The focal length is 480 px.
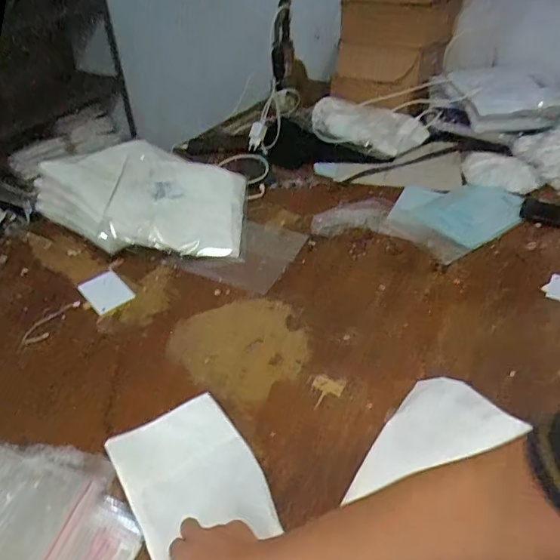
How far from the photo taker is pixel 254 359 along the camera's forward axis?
74.6cm

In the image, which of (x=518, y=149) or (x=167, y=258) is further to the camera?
(x=518, y=149)

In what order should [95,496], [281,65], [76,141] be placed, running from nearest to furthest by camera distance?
[95,496] < [281,65] < [76,141]

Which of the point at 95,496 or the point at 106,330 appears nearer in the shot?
the point at 95,496

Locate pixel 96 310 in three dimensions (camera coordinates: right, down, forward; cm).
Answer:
(-31.9, 5.3, 83.4)

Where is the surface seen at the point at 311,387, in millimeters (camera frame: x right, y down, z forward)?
(46, 158, 708)

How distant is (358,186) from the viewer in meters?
1.116

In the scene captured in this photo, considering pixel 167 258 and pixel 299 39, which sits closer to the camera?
pixel 167 258

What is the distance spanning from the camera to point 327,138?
3.867ft

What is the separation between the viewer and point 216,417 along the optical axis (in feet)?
2.156

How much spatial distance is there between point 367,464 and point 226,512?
0.185 metres

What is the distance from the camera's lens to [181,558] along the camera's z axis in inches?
18.90

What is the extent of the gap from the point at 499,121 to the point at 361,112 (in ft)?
1.129

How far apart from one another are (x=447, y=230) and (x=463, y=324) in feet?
0.762

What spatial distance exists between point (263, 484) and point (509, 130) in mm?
1061

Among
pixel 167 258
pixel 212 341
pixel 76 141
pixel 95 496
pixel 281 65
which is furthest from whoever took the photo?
pixel 76 141

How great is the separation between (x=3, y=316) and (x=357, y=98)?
3.674 feet

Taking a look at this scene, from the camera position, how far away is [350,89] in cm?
141.7

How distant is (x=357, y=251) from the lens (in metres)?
0.940

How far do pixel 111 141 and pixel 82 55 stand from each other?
0.355m

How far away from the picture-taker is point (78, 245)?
93.7 cm

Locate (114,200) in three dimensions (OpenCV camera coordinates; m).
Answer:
(-0.313, -0.151, 0.910)

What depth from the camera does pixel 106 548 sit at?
538mm
